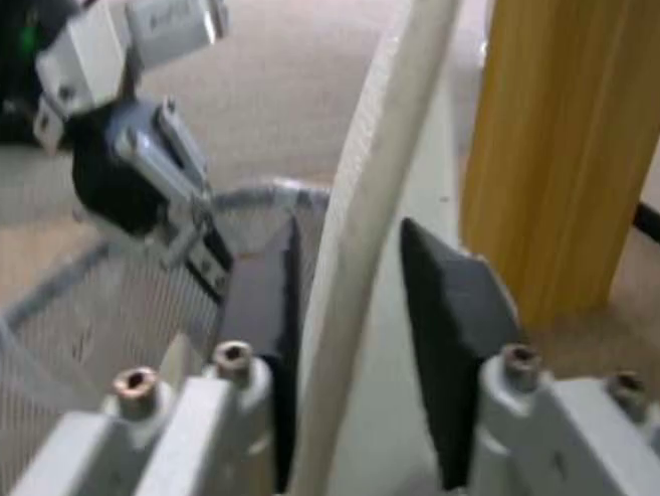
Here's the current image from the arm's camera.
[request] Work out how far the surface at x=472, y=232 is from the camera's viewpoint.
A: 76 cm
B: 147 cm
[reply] A: 76 cm
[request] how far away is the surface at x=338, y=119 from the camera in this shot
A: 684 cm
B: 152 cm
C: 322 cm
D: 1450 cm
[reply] B: 152 cm
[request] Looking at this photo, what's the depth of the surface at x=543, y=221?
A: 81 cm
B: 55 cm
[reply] A: 81 cm
